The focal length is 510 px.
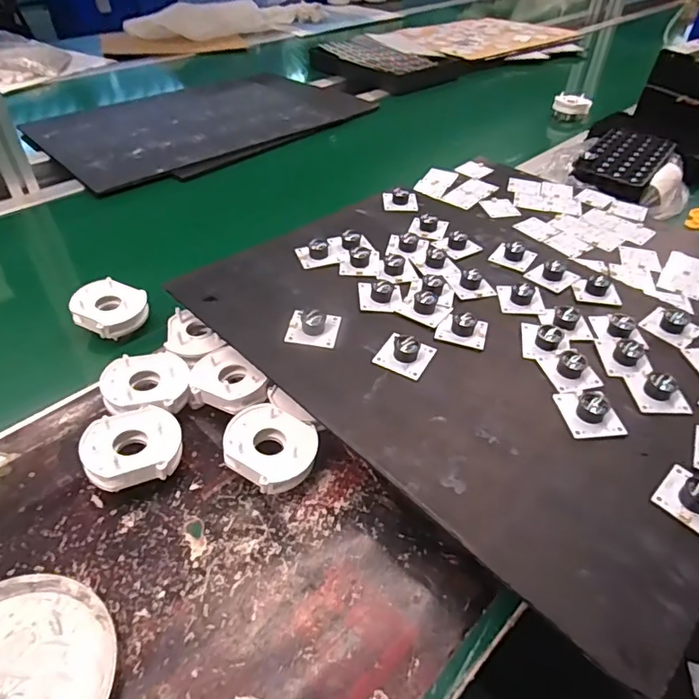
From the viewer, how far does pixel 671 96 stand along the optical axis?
876 mm

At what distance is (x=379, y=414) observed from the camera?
0.392m

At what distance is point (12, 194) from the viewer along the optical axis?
0.748 m

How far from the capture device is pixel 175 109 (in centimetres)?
100.4

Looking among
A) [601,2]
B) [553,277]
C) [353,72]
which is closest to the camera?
[553,277]

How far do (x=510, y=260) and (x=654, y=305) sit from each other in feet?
0.487

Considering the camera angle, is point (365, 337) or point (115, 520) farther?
point (365, 337)

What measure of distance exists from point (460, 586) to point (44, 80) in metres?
1.373

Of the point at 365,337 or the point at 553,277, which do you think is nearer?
the point at 365,337

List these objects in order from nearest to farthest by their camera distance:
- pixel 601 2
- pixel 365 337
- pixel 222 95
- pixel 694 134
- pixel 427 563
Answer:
1. pixel 427 563
2. pixel 365 337
3. pixel 694 134
4. pixel 222 95
5. pixel 601 2

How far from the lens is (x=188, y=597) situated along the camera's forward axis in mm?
342

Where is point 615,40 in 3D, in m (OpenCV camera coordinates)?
(0.953, -1.104, 1.822)

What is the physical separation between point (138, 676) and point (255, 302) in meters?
0.306

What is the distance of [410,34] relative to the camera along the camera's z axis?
1416 mm

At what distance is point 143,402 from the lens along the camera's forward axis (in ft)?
1.379

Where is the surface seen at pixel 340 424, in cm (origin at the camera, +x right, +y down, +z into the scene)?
(-0.7, 5.6, 38.3)

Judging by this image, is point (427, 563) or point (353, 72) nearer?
point (427, 563)

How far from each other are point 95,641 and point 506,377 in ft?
1.149

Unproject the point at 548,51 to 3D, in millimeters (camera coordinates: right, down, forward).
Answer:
(531, -795, 1360)

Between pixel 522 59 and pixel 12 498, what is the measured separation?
1.462 m

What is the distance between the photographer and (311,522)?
1.252 feet

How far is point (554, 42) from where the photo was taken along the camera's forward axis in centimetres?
139.9

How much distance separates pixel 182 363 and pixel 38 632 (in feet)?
0.718
